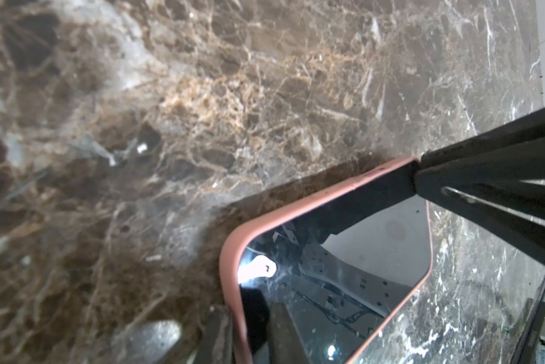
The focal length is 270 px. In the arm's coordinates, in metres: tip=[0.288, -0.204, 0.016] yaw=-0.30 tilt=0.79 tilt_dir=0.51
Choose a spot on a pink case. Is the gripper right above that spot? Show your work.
Pink case: at (232, 260)
Where the gripper would land: (246, 323)
Offset right in the picture ≈ -0.007 m
Offset up in the picture ≈ 0.021 m
Picture right, in the arm's axes = (cos(yaw), sin(yaw)) = (cos(-0.30), sin(-0.30)) = (0.955, -0.296)
Picture up, in the arm's axes = (-sin(yaw), cos(yaw)) = (0.296, 0.955)
Move = offset right × picture right + offset up × picture up = -0.007 × (0.955, -0.296) + 0.021 × (0.296, 0.955) = (0.000, 0.022) m
Goal = tip + move = (0.288, -0.204) + (0.000, 0.022) = (0.288, -0.182) m
Length of the move = √(0.000² + 0.022²) = 0.022 m
Lined up (within 0.02 m)? 0.022 ≥ 0.02, so no
